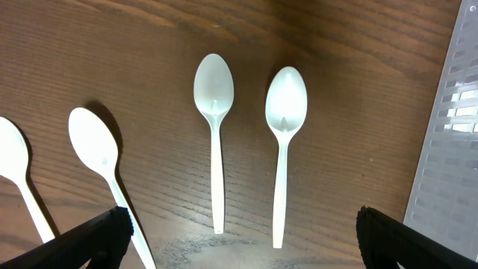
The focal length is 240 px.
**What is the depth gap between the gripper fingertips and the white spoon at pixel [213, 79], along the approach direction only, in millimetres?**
About 153 millimetres.

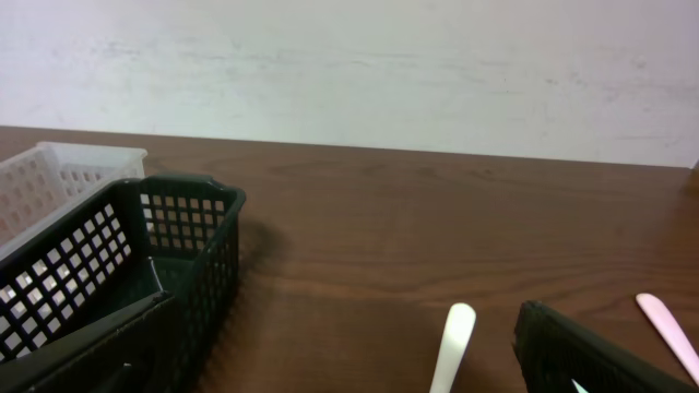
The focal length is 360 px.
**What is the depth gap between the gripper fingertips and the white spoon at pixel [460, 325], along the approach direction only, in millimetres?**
About 157 millimetres.

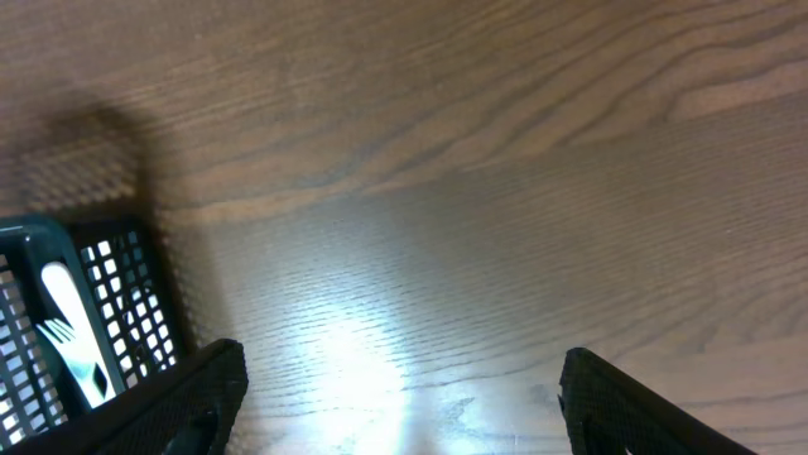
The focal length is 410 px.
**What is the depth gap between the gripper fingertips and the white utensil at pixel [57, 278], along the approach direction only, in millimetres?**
About 194 millimetres.

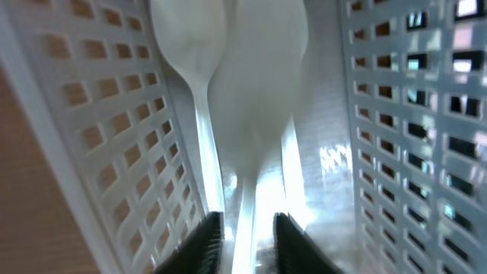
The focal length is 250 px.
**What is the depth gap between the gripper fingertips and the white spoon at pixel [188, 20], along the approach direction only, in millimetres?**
About 75 millimetres.

